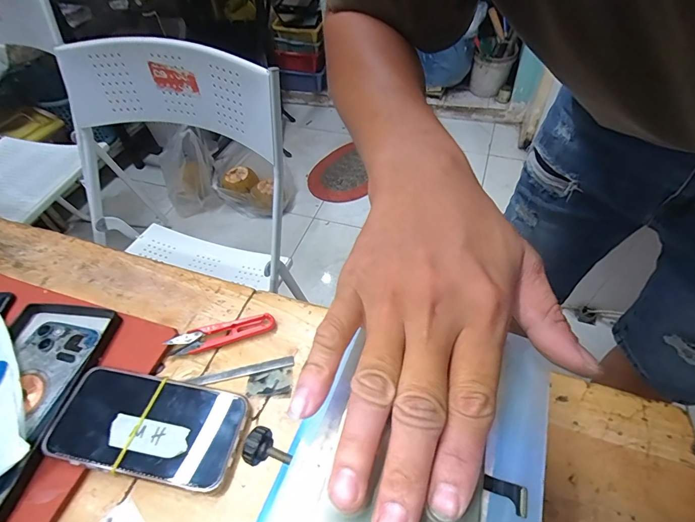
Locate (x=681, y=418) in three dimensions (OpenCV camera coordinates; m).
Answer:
(0.264, 0.124, 0.302)

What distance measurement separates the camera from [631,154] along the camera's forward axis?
432 millimetres

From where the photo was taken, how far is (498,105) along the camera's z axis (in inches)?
66.75

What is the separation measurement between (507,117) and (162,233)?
5.002 feet

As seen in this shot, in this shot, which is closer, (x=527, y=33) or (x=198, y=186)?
(x=527, y=33)

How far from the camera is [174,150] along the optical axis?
124.9cm

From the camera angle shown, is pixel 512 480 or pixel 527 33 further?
pixel 527 33

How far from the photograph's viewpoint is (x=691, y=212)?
444 millimetres

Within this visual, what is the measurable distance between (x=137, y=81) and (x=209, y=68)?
151 millimetres

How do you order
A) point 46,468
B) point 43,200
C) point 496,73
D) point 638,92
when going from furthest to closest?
point 496,73 → point 43,200 → point 46,468 → point 638,92

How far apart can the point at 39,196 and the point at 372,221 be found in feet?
3.435

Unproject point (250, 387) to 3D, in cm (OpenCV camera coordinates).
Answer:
(-8.6, 11.2, 33.8)

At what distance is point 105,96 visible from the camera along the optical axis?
64.7 cm

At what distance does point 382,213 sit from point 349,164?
4.704ft

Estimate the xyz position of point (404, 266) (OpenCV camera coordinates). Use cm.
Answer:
(2.8, 0.3, 18.6)

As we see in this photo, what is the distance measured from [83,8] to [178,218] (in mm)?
671

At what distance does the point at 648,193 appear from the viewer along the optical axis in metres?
0.456

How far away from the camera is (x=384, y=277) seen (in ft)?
0.618

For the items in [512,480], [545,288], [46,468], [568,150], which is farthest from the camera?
[568,150]

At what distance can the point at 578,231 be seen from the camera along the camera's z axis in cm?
56.6

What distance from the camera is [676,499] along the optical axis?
0.884ft

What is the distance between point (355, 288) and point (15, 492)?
302 mm

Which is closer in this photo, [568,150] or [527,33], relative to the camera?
[527,33]
